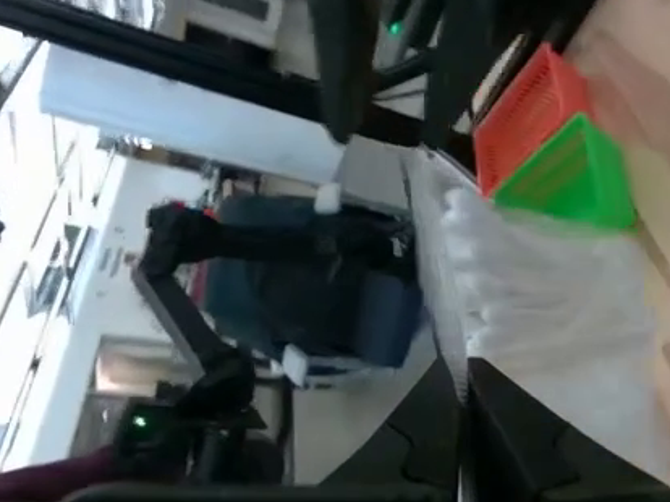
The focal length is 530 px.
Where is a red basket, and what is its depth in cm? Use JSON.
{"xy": [557, 81], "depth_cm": 52.7}
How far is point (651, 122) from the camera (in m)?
0.481
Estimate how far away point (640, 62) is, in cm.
50.6
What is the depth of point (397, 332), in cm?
176.3
